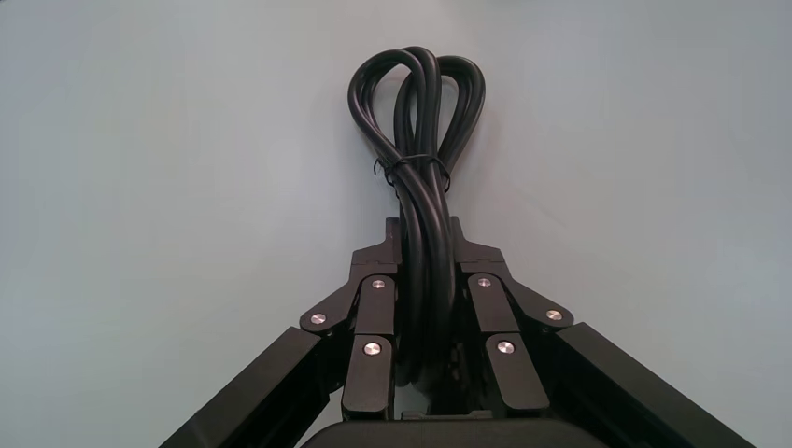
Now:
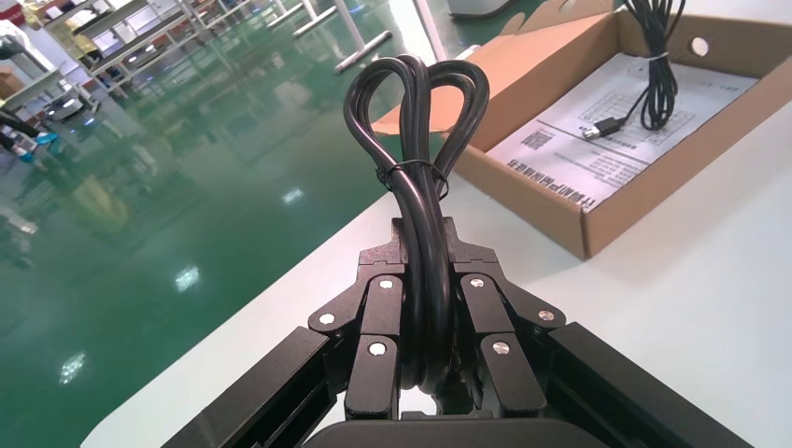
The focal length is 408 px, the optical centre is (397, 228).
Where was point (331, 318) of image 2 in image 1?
on the gripper
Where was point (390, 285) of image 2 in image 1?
moved
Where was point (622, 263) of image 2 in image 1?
out of view
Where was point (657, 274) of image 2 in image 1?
out of view
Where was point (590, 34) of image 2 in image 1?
out of view
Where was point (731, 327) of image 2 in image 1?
[638, 25]
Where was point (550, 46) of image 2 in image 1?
out of view
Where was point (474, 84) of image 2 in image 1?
moved
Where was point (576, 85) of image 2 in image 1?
out of view
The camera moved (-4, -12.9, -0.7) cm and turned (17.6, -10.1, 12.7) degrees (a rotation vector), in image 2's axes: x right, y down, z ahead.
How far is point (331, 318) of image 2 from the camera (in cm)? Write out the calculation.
Match in image 1: it moves with the camera, so can't triangulate
Depth ~ 10.9 cm
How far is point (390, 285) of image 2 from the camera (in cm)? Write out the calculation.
Match in image 1: it moved, so can't triangulate
Depth ~ 12.1 cm
